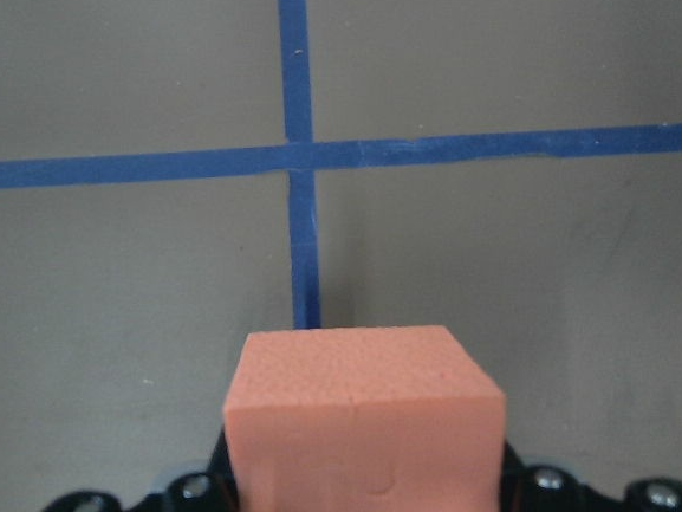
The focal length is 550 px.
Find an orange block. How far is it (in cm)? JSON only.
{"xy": [350, 420], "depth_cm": 11.5}
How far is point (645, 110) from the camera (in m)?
0.192
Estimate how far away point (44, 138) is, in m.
0.200
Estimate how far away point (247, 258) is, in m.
0.199
